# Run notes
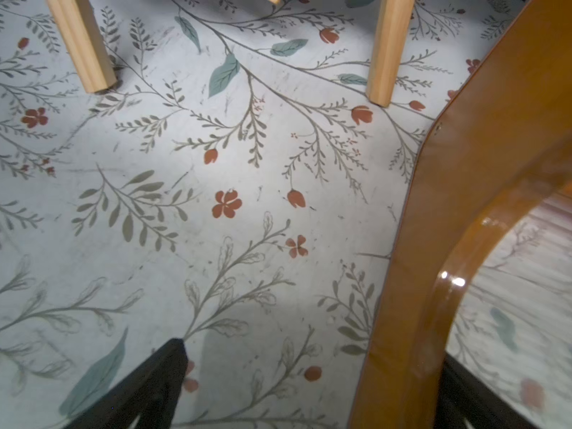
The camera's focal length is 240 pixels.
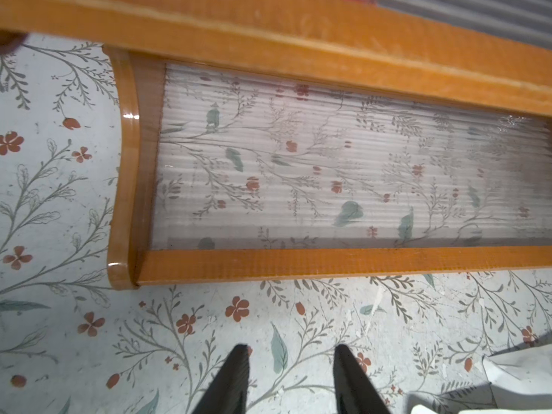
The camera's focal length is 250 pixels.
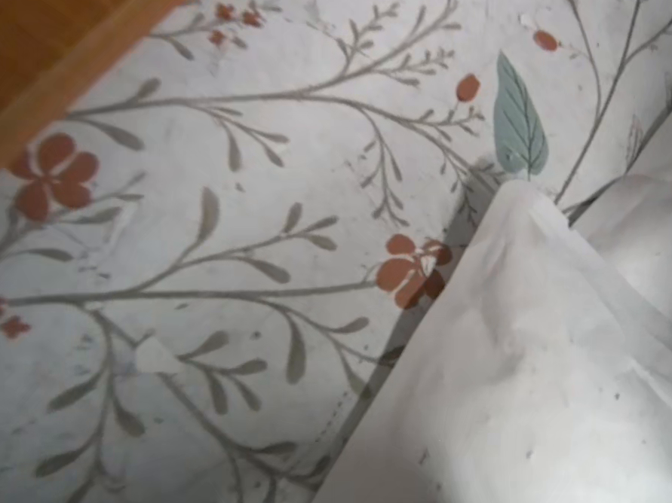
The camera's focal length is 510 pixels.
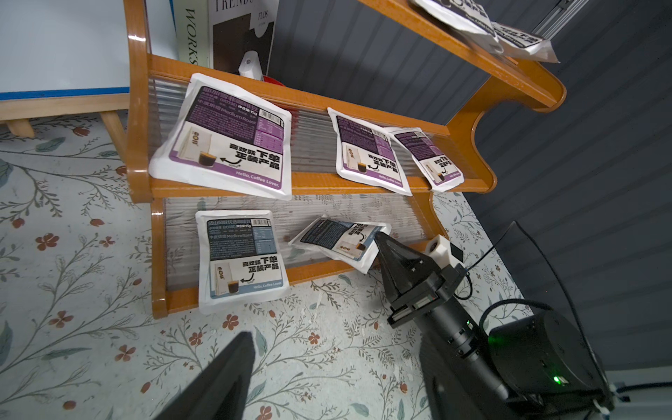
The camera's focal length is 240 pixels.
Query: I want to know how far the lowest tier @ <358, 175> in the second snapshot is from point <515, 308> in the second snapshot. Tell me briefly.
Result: 7.8 inches or so.
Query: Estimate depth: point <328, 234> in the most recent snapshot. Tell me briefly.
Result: That's 13.3 inches.
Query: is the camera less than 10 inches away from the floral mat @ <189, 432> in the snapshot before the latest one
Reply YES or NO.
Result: YES.
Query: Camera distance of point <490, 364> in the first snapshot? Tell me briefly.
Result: Looks like 4.4 inches.
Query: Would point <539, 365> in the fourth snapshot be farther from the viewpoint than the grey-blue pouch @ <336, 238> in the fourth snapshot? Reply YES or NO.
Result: NO.
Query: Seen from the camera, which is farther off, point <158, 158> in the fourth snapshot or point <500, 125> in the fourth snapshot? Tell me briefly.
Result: Point <500, 125> in the fourth snapshot is the more distant one.
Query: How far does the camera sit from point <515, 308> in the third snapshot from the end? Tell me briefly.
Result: It's 9.2 inches away.
